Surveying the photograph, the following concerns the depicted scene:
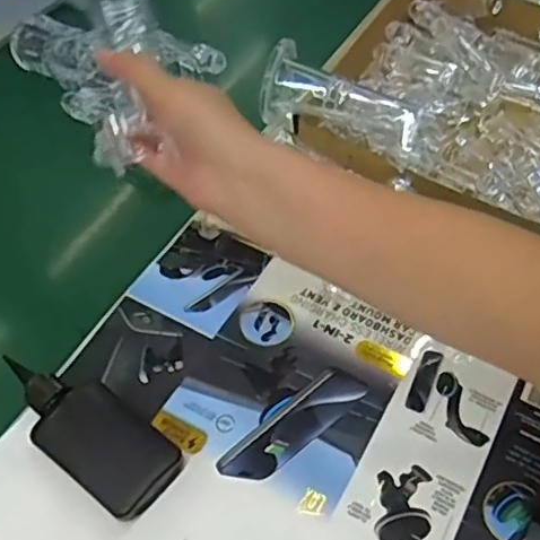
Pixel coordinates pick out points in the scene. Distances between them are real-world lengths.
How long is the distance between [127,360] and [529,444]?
29.6 cm

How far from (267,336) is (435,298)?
15.6 centimetres

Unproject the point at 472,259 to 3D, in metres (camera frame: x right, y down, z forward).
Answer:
(0.118, -0.006, 0.362)

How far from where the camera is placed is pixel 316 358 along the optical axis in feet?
1.570

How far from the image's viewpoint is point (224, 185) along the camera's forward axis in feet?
1.249

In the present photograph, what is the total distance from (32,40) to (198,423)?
41.7 centimetres

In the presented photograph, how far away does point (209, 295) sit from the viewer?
1.685 ft

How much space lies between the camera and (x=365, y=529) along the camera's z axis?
0.407m

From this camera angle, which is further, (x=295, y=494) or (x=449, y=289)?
(x=295, y=494)

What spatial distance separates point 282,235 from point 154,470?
0.175 m

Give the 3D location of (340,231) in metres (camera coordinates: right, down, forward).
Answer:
(0.042, -0.023, 0.375)

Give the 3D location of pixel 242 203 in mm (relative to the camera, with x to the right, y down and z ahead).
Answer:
(-15, -38, 378)

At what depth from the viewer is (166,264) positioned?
533 millimetres

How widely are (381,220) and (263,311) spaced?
16.2cm

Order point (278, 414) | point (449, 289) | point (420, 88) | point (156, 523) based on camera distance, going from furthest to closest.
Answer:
point (420, 88)
point (278, 414)
point (156, 523)
point (449, 289)

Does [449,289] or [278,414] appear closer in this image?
[449,289]

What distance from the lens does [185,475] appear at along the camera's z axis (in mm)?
433

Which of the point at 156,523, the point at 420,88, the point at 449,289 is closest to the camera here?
the point at 449,289

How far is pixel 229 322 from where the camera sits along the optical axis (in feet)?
1.635

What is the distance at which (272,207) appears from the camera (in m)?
0.375

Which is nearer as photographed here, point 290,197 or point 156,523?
point 290,197

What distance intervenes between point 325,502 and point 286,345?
120mm

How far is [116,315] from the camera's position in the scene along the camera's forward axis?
506 mm
